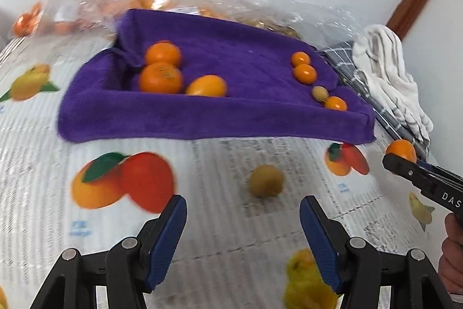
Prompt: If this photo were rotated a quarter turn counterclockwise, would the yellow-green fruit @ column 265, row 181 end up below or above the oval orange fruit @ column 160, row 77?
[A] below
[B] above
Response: [B]

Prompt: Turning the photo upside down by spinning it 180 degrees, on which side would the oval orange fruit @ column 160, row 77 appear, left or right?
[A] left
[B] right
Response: [B]

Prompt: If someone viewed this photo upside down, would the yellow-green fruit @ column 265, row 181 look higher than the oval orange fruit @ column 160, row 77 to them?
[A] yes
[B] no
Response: [A]

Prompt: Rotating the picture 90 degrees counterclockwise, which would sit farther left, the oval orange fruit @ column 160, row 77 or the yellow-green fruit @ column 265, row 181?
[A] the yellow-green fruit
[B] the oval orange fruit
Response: [B]

